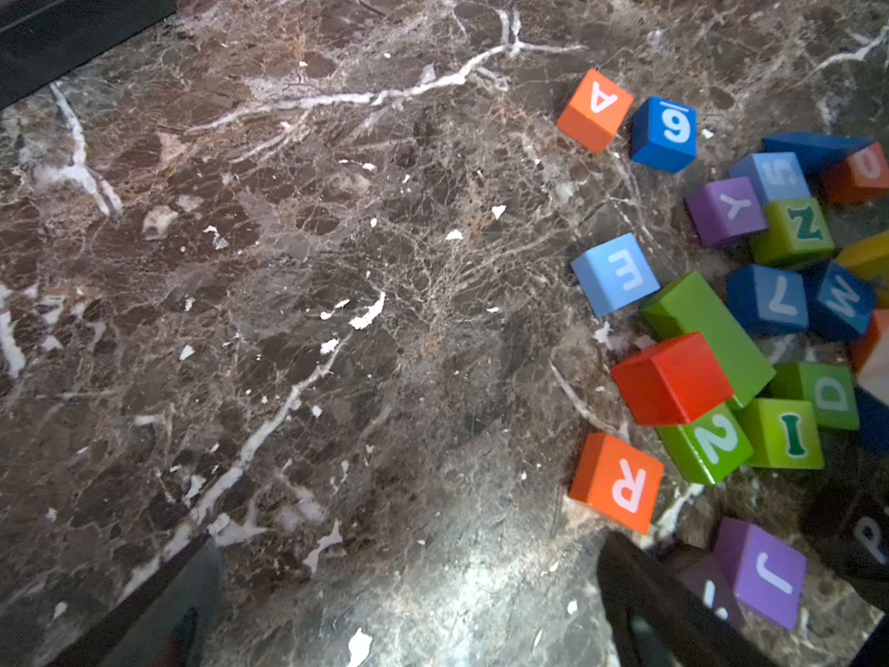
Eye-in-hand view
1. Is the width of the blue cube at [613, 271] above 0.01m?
Yes.
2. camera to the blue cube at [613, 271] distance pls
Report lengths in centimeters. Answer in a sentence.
From the lens, the blue cube at [613, 271] is about 19cm away.
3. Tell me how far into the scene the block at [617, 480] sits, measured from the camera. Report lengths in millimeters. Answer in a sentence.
Along the camera's viewing axis, the block at [617, 480] is 163mm out.
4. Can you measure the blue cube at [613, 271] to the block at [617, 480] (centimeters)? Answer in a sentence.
A string stretched from the blue cube at [613, 271] to the block at [617, 480] would measure 9cm.
